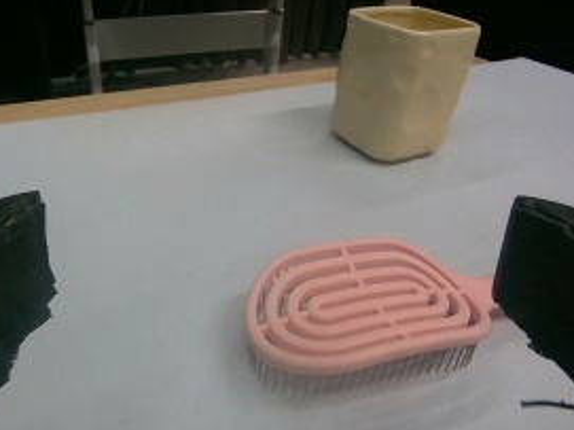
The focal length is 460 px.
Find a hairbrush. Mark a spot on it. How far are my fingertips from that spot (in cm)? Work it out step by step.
Where the fingertips would meet: at (267, 225), depth ≈ 11.4 cm
Hairbrush: at (365, 316), depth ≈ 21.1 cm
Forward = object depth - fingertip depth = 21.1 - 11.4 = 9.7 cm
Right of the fingertips ≈ 5.3 cm
Down from the fingertips ≈ 4.8 cm
Total distance = √(forward² + right² + down²) = √(9.7² + 5.3² + 4.8²) = 12.1 cm
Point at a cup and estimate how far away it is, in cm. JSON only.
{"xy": [407, 51], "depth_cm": 33.7}
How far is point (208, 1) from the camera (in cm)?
193.7
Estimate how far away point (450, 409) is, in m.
0.207
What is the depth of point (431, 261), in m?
0.249
